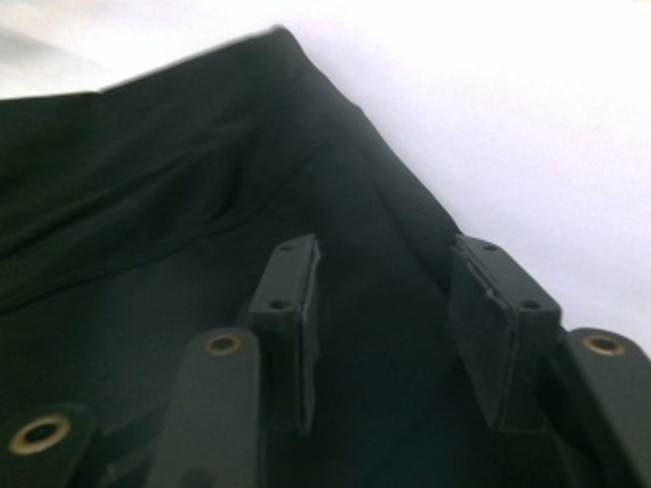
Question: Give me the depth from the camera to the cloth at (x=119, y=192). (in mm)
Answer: 204mm

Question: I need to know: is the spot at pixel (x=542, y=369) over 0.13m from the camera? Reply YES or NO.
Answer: NO

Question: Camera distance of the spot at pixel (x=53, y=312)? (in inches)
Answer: 6.8in

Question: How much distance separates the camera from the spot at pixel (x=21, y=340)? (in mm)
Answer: 167mm

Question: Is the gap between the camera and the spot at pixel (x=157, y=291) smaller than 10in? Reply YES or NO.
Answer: YES

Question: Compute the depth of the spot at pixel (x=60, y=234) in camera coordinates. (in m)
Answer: 0.193m

